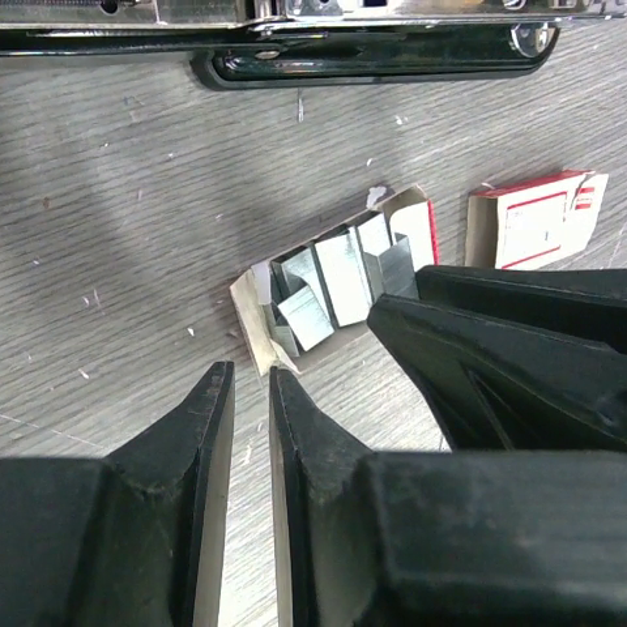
Along the tool axis, the red-and-white box located at x=527, y=225 sits beyond the tool tip by 8 cm.
For alignment with the red-and-white box located at x=527, y=225, the direction of travel is right.
